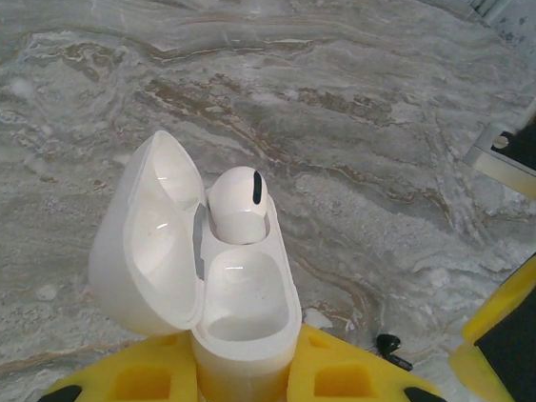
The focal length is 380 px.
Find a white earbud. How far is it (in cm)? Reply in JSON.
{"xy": [238, 193], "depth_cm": 9.1}
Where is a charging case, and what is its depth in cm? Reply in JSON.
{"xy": [165, 278], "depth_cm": 6.7}
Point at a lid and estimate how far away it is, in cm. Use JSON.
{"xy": [129, 283], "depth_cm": 5.6}
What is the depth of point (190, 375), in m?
0.066
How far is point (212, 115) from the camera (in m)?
0.341
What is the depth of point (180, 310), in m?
0.064
